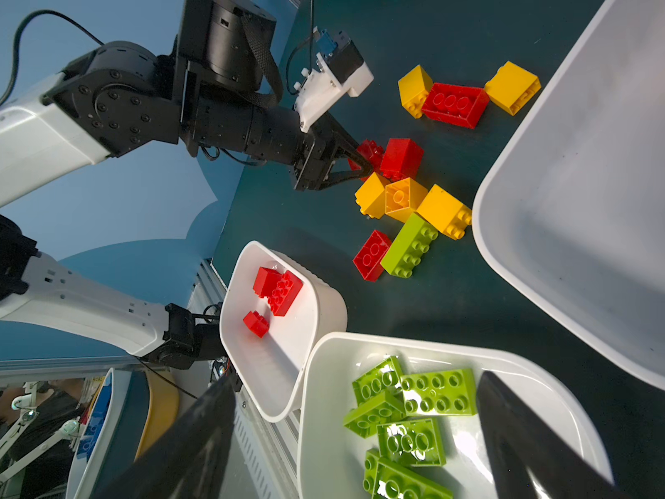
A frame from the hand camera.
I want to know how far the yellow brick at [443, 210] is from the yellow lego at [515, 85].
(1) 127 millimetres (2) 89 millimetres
1
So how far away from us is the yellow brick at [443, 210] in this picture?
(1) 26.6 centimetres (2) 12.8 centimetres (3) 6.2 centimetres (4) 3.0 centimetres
1
